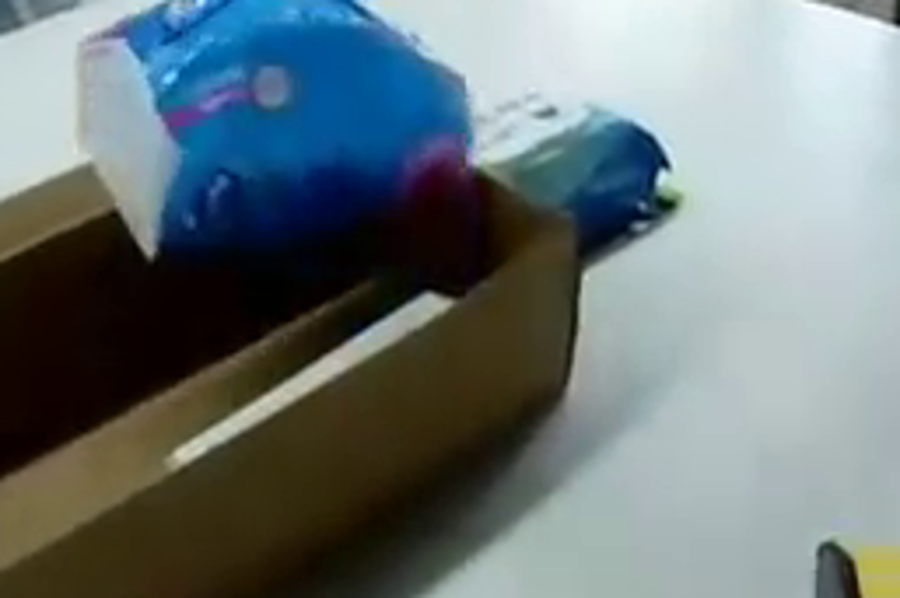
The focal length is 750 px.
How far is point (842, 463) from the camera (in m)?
0.259
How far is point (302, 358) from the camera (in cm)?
34.9
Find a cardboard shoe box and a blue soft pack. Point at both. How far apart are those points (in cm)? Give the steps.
Cardboard shoe box: at (148, 438), depth ≈ 31.3 cm
Blue soft pack: at (257, 117), depth ≈ 25.0 cm
Offset across the image ≈ 14.5 cm
Depth offset = 31.3 - 25.0 = 6.3 cm
Total distance = √(offset across the image² + depth offset²) = √(14.5² + 6.3²) = 15.8 cm
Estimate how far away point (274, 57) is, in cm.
25.1
